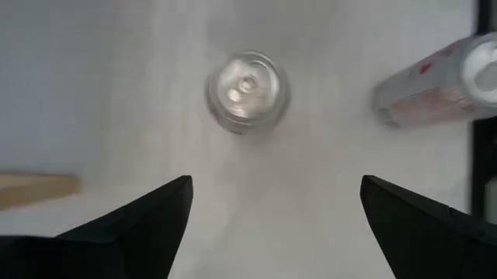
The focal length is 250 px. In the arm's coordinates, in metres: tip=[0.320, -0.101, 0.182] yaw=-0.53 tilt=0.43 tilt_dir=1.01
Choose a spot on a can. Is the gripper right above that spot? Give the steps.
Can: pixel (443, 90)
Going straight down, the gripper lands at: (258, 170)
Error right in the image ≈ 0.142 m
Error up in the image ≈ 0.066 m
Image right, in the arm's axes = (cos(yaw), sin(yaw)) = (cos(-0.53), sin(-0.53)) = (0.863, -0.506)
Image up, in the arm's axes = (-sin(yaw), cos(yaw)) = (0.506, 0.863)
Move = error right × image right + error up × image up = 0.142 × (0.863, -0.506) + 0.066 × (0.506, 0.863) = (0.156, -0.015) m
Goal = tip + move = (0.320, -0.101) + (0.156, -0.015) = (0.476, -0.116) m
Distance to move = √(0.156² + (-0.015)²) = 0.157 m
Lined up (within 0.02 m)? 0.157 ≥ 0.02, so no
